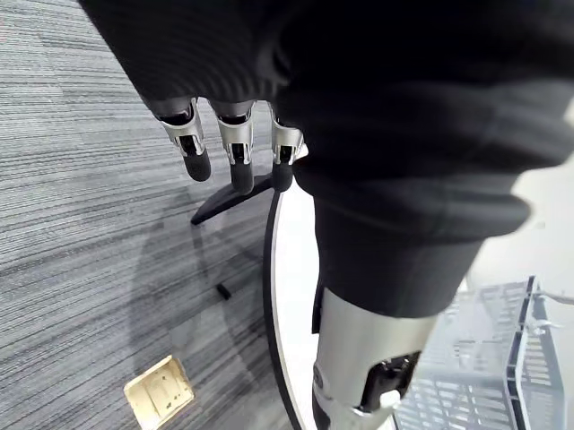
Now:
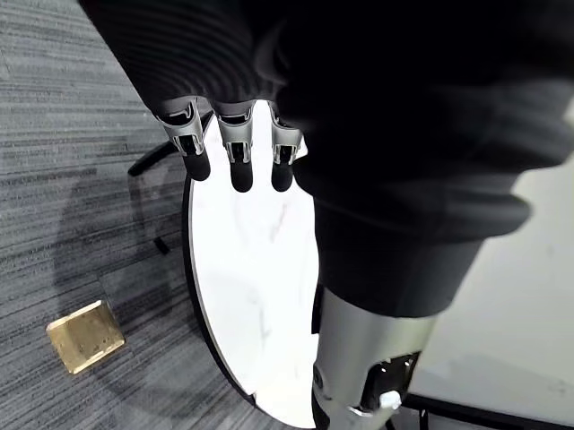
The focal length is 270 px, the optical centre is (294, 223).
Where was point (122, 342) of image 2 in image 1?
[192, 397]
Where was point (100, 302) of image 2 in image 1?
[171, 356]
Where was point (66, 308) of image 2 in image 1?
[141, 366]
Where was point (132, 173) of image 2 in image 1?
[194, 222]
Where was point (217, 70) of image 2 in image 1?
on the gripper
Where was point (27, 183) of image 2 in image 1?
[104, 245]
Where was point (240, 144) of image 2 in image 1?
on the gripper
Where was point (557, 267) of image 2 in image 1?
out of view
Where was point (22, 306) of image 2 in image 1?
[103, 369]
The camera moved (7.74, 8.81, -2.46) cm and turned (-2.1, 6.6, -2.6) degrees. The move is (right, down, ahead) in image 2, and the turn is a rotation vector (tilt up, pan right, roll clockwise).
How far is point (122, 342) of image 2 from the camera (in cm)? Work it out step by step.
In image 1: (192, 397)
Lens distortion: small
With the camera's turn undone = (192, 397) rotated by (2.1, -6.6, 2.6) degrees = (150, 386)
Parallax in y = 386 - 342 = 44 px
Pixels from centre = 386 - 223 = 163 px
Depth = (focal length × move down - pixels from centre × move ahead) / parallax = (270 × 8.81 - 163 × (-2.46)) / 44 = (2378.7 - (-400.98)) / 44 = 2779.68 / 44 = 63.2 cm
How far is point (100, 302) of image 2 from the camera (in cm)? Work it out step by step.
In image 1: (171, 356)
Lens distortion: small
With the camera's turn undone = (171, 356) rotated by (2.1, -6.6, 2.6) degrees = (128, 345)
Parallax in y = 345 - 302 = 43 px
Pixels from centre = 345 - 223 = 122 px
Depth = (focal length × move down - pixels from centre × move ahead) / parallax = (270 × 8.81 - 122 × (-2.46)) / 43 = (2378.7 - (-300.12)) / 43 = 2678.82 / 43 = 62.3 cm
